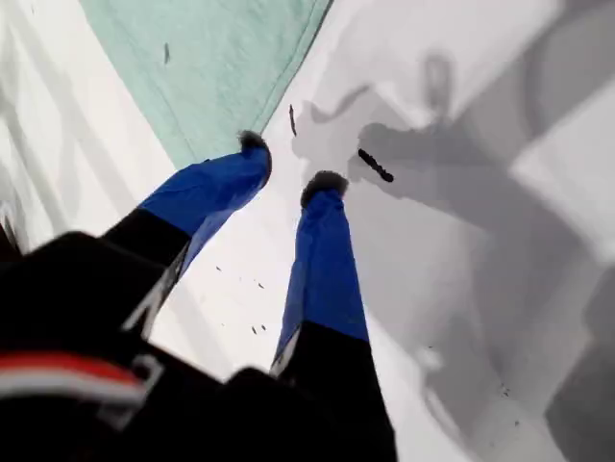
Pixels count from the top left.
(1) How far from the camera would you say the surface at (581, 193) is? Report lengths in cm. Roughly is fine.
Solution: 12
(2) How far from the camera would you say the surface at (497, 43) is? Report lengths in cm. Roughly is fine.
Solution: 12
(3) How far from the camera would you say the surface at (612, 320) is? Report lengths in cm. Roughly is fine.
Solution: 12
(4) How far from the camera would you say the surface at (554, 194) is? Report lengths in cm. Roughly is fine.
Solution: 12
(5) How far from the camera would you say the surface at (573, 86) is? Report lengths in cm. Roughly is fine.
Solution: 11
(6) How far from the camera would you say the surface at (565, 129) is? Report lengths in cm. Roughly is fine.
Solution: 12
